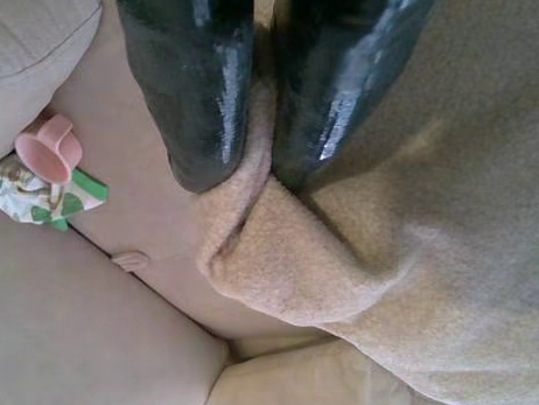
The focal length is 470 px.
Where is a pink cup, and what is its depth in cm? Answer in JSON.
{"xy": [51, 149], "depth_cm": 50.2}
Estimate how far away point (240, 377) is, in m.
0.85
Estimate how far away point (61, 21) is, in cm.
31.0
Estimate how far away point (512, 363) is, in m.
0.12
